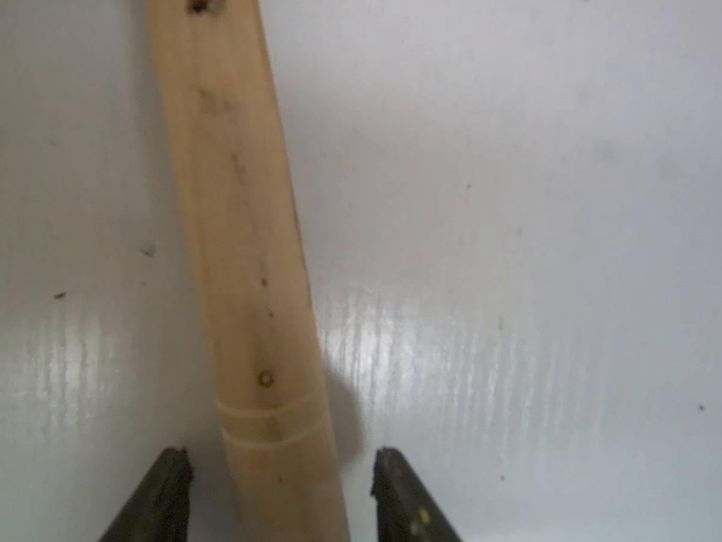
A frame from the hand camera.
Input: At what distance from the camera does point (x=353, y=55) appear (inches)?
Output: 3.4in
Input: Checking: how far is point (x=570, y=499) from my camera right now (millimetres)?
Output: 135mm
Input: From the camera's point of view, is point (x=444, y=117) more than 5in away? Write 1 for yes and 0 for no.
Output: 0
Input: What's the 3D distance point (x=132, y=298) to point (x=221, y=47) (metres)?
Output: 0.053m
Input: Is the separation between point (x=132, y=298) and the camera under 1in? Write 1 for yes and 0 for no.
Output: 0
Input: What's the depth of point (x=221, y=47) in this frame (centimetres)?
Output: 6.5cm
